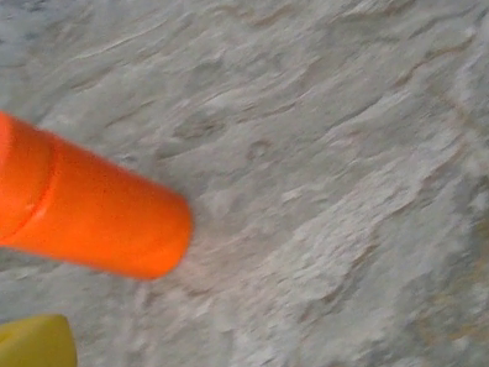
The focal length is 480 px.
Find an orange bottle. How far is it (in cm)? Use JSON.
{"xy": [15, 187], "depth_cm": 18.3}
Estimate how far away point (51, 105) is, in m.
0.388
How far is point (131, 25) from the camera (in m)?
0.378
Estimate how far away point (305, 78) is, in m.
0.271
